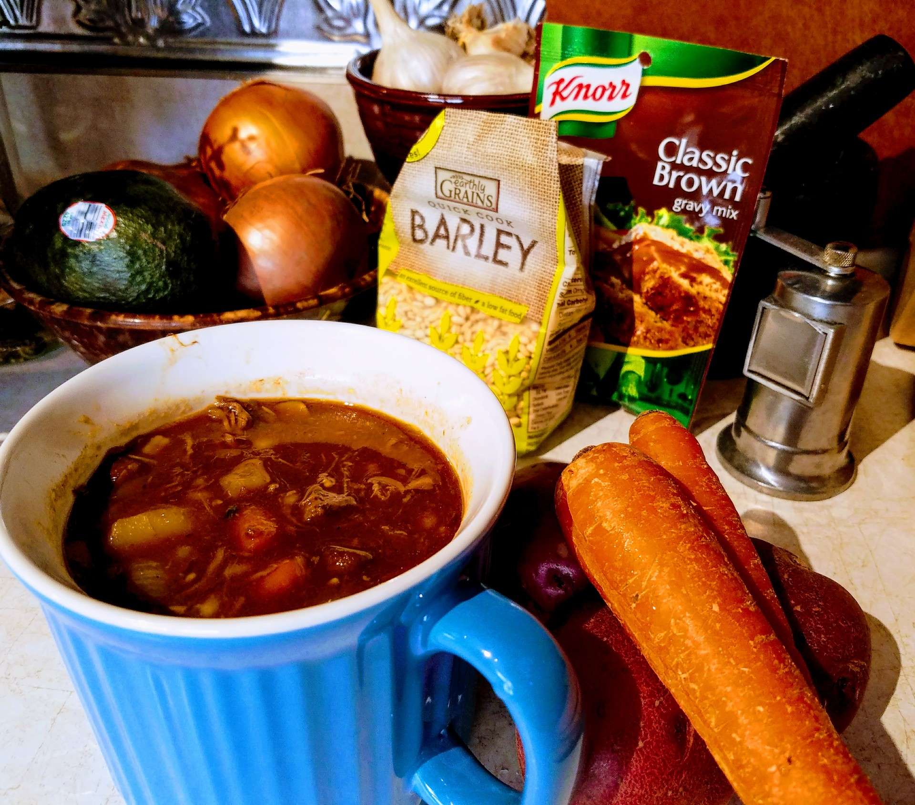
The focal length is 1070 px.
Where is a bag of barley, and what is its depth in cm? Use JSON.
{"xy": [495, 257], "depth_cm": 43.5}
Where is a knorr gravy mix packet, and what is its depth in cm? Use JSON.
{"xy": [662, 195], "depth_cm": 43.9}
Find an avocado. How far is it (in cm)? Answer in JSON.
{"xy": [116, 243], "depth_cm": 42.3}
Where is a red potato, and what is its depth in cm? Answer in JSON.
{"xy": [823, 631], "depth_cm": 33.9}
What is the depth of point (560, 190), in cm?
41.2
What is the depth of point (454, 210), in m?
0.439
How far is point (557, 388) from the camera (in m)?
0.450
